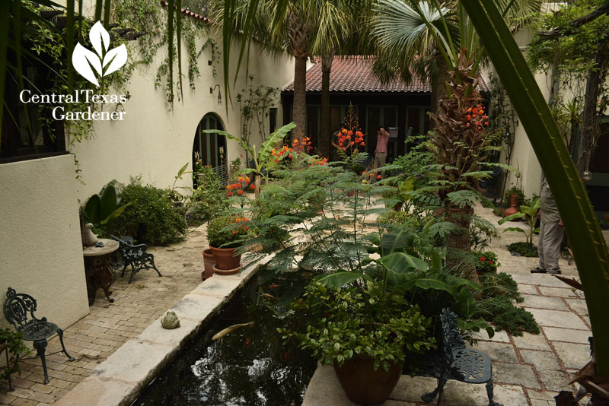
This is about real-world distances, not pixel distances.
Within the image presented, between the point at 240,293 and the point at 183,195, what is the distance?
529 cm

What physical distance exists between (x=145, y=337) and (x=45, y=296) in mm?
1310

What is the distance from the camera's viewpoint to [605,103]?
860 cm

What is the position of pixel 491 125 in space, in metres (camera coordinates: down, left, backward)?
(-2.42, -5.86, -15.05)

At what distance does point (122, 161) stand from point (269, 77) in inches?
378

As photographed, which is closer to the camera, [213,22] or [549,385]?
[549,385]

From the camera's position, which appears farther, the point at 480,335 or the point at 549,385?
the point at 480,335

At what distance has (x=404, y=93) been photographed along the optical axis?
61.9ft

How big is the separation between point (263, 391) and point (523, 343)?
9.90 feet

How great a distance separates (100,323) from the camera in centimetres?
635

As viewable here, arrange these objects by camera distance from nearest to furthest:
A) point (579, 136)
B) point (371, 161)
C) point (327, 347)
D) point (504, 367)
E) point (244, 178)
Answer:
1. point (327, 347)
2. point (504, 367)
3. point (244, 178)
4. point (579, 136)
5. point (371, 161)

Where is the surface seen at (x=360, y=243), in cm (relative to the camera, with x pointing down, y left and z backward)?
(42, -58, -500)

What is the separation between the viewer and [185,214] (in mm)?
10914

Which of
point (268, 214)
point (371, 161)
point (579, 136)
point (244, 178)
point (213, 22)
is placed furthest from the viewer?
point (371, 161)

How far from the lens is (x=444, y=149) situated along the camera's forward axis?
629 cm

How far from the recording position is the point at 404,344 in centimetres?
457

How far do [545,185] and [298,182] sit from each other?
5276 millimetres

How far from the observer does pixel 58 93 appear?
6055 millimetres

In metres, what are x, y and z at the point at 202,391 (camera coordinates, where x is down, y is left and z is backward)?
(1.97, 1.06, -4.98)

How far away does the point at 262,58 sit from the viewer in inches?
680

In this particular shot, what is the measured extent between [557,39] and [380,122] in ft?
39.2

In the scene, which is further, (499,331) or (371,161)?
(371,161)

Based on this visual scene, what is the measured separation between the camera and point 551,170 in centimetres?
86
